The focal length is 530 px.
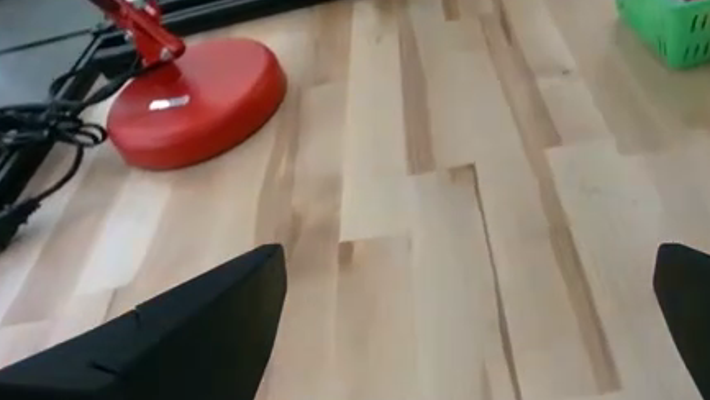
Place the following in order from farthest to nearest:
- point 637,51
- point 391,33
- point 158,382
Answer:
point 391,33, point 637,51, point 158,382

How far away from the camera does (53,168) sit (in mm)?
469

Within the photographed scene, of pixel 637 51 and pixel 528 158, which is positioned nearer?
pixel 528 158

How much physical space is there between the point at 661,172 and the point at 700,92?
7.8 centimetres

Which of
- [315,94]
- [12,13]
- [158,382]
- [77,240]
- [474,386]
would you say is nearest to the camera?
[158,382]

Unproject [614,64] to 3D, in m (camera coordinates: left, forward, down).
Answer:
(-0.184, 0.352, -0.096)

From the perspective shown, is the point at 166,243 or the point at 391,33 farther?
the point at 391,33

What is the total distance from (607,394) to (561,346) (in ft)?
0.092

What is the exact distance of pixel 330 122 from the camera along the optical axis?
40.7cm

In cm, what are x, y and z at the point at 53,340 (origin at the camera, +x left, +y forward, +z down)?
(17.5, 34.1, 8.2)

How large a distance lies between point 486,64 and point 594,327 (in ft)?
0.752

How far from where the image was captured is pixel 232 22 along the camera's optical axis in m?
0.567

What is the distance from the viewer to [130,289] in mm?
351

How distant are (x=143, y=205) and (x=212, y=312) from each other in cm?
35.0

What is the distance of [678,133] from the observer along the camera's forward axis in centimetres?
29.4

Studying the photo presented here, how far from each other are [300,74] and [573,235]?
0.283m

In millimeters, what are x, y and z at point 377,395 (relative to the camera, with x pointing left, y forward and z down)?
(-12, 252, 91)

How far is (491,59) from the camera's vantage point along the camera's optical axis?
40.0 centimetres

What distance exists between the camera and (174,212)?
0.389m

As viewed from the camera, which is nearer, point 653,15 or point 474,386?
point 474,386

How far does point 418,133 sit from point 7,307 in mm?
289

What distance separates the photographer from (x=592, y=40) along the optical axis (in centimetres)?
37.8

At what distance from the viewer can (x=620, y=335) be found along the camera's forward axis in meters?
0.231
